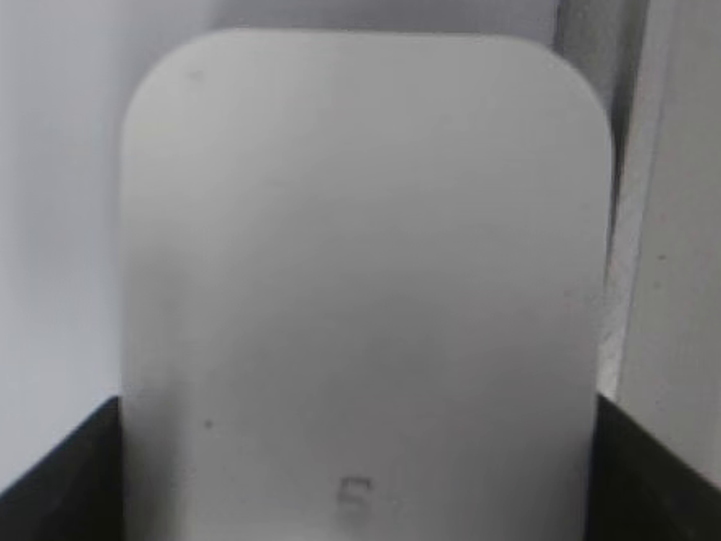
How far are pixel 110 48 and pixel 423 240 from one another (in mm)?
74

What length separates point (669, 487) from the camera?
90 millimetres

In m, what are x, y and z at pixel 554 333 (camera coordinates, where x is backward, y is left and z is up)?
(-0.099, -0.024, -0.008)

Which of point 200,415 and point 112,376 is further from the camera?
point 112,376

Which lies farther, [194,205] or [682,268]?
[682,268]

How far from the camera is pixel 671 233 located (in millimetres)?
147

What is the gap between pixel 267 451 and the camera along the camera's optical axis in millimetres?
100

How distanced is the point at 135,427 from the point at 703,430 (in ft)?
0.355

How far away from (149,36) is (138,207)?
2.01 inches

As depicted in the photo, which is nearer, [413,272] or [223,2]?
[413,272]

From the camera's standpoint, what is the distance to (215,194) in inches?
3.85

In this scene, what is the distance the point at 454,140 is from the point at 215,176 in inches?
1.15

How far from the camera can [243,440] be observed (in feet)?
0.327

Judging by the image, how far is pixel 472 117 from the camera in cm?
9.6

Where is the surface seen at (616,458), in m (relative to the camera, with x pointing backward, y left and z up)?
(-0.097, -0.031, -0.023)

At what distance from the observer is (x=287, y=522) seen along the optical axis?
0.100m

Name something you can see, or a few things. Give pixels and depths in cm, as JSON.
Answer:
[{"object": "eraser", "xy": [364, 292], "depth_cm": 9.8}]

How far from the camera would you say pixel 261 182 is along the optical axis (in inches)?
3.83
